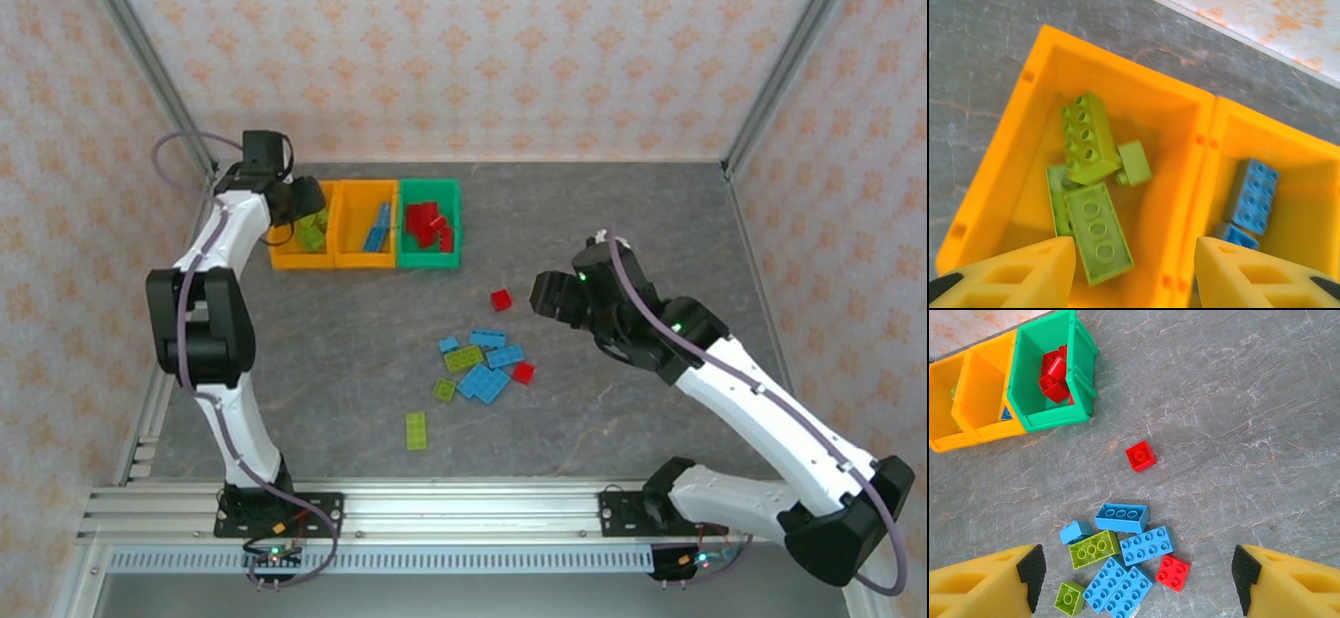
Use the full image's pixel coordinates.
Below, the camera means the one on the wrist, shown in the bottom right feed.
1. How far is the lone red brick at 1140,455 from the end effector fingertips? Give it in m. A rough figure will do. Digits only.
0.26
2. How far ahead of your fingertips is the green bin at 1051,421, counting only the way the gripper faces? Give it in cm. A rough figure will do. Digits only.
32
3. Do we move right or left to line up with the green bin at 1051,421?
left
